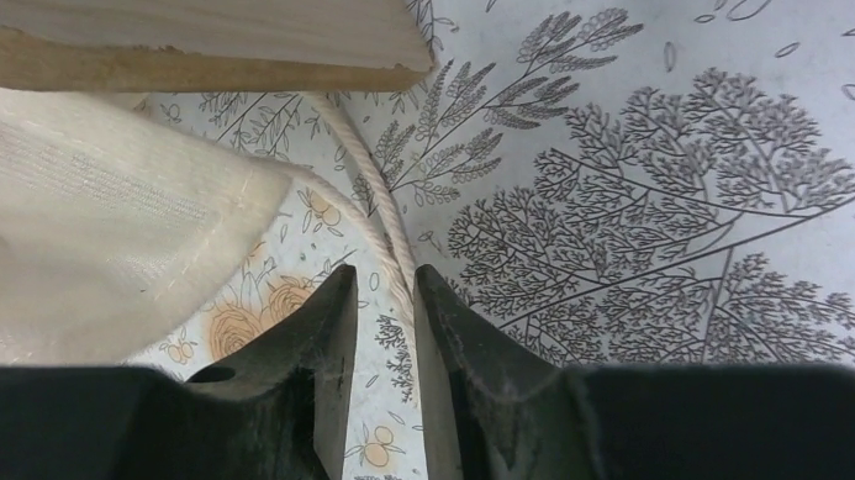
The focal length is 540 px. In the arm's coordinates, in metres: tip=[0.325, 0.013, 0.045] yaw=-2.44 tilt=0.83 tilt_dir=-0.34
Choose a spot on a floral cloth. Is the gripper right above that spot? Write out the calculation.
Floral cloth: at (642, 148)
Going straight down, the gripper lands at: (444, 244)
Gap right in the picture ≈ 0.060 m
Gap up in the picture ≈ 0.034 m
Picture right, in the arm's axes = (cos(yaw), sin(yaw)) = (cos(-2.44), sin(-2.44)) = (-0.764, -0.645)
Picture up, in the arm's axes = (-sin(yaw), cos(yaw)) = (0.645, -0.764)
Move = gap right × picture right + gap up × picture up = 0.060 × (-0.764, -0.645) + 0.034 × (0.645, -0.764) = (-0.024, -0.065) m
Goal = tip + move = (0.325, 0.013) + (-0.024, -0.065) = (0.301, -0.052) m
Length of the move = √((-0.024)² + (-0.065)²) = 0.069 m
Lined up (within 0.02 m)? 0.069 ≥ 0.02, so no
